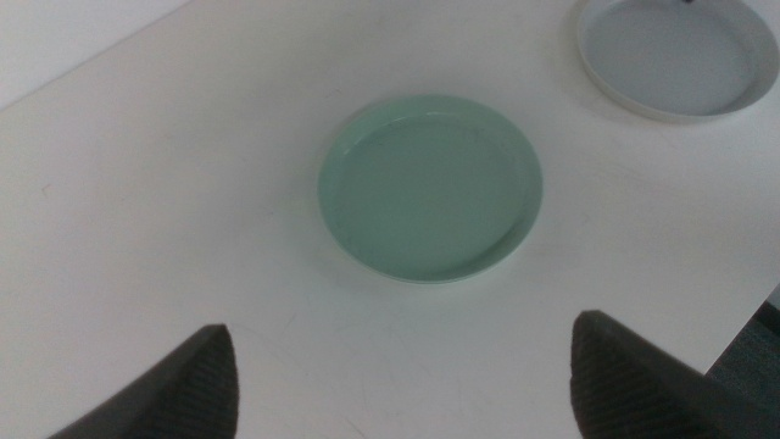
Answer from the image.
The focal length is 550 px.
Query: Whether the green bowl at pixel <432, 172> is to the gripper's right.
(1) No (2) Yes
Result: 2
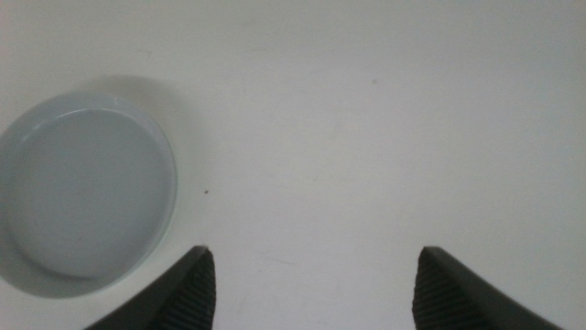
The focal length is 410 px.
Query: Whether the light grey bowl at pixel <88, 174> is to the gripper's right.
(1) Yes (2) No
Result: 2
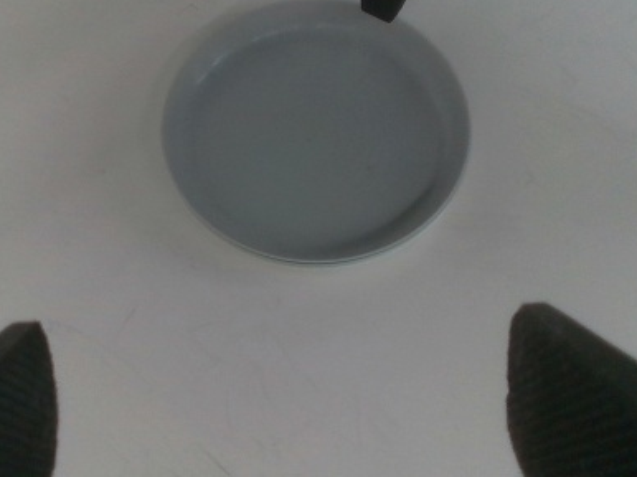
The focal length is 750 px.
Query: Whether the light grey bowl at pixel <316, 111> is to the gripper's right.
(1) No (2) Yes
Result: 2
